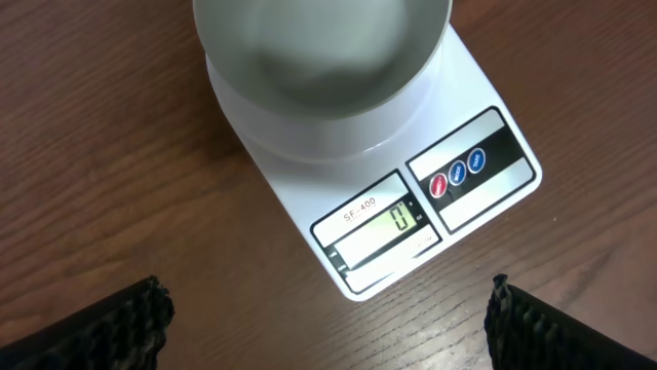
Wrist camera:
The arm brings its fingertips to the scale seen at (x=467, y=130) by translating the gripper 8.6 centimeters to the right, 1.1 centimeters up and 13.2 centimeters forward.
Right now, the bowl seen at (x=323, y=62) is 14.6 centimeters from the gripper tips.
